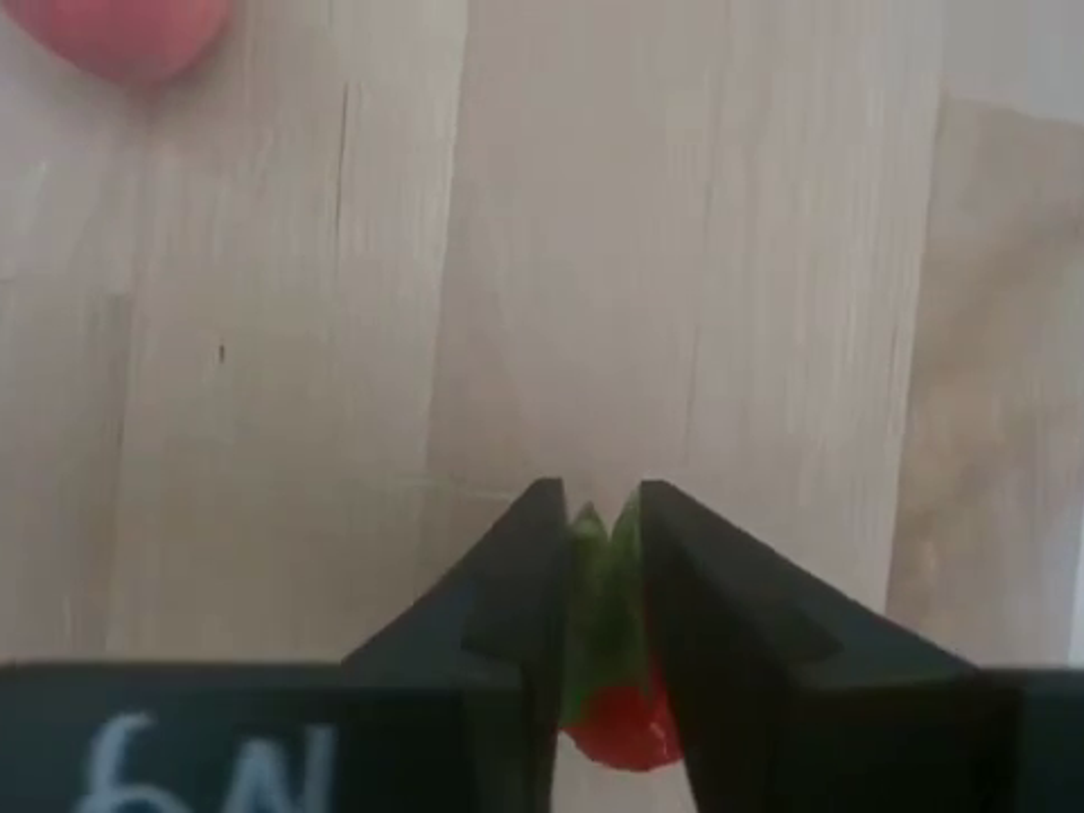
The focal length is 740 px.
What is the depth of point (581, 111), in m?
0.128
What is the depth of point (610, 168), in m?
0.130
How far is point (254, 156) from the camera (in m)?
0.115
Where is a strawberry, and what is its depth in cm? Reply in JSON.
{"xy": [619, 726], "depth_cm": 10.4}
